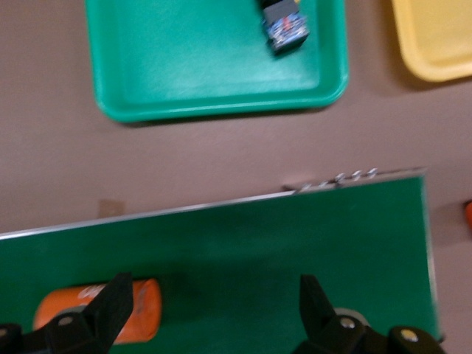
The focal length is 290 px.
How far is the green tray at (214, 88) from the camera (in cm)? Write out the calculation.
True span ≈ 25.2 cm
Opposite edges: (91, 61), (347, 61)
Apparent span = 347 − 91 = 256 px
Distance = focal length × true span / apparent span = 290 × 25.2 / 256 = 28.5 cm
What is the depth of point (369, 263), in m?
0.246
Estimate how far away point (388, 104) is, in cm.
30.4
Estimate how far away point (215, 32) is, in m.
0.301
